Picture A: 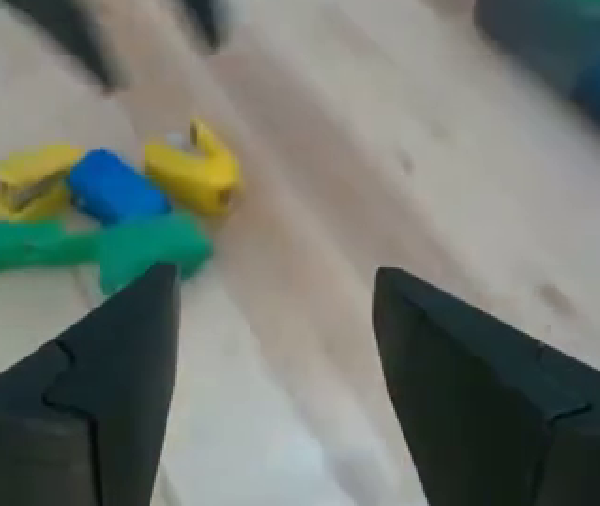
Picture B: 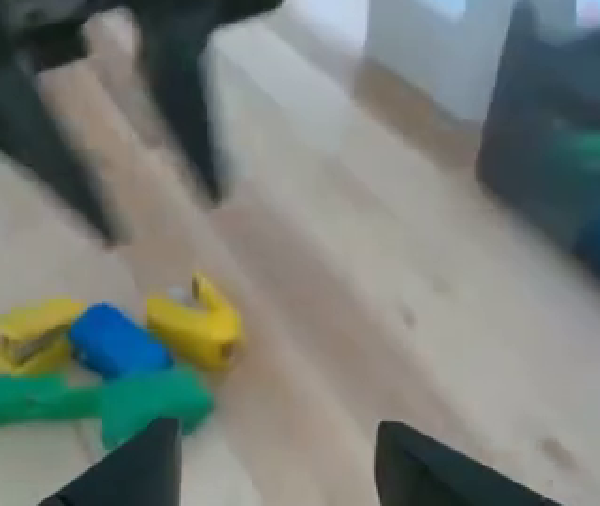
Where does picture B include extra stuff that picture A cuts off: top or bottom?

top

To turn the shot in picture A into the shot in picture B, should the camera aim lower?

no

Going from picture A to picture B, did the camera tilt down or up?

up

